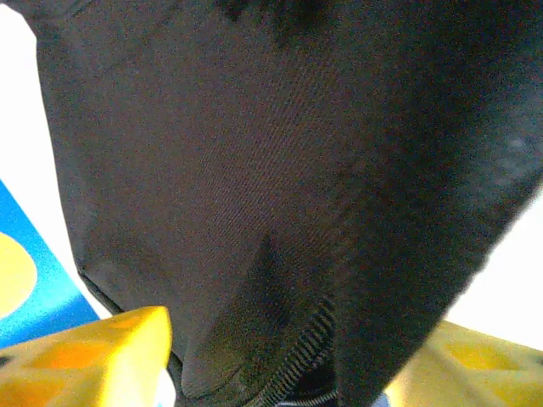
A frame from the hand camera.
Q1. Would you say point (422,236) is behind point (31,292), depth-wise, from the camera's view?
A1. no

Q2. Please report the distance between the lens and point (326,331). Give it in centimeters.
A2. 9.9

Q3. Range to point (205,174) (centimeters)?
A3. 14.2

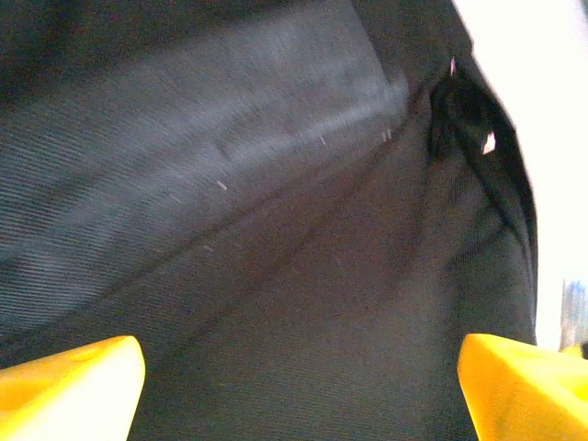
Q4. Would you say point (186,298) is behind point (303,328), depth-wise, from the camera's view?
A4. no

Q5. Please report the distance between the lens and point (165,246). Give it in centimeters.
A5. 13.2

Q6. Range to point (397,127) (centimeters)?
A6. 18.3

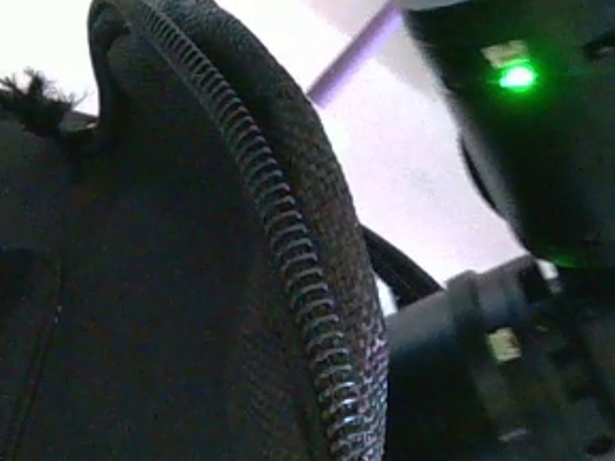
Q7. Would you say point (424,162) is behind point (550,285), depth-wise, from the camera's view?
A7. yes

Q8. Please report the distance between the lens and point (43,173). Give it in centimeters.
A8. 30.1

Q9. Range to point (445,368) (centimeters)?
A9. 17.6

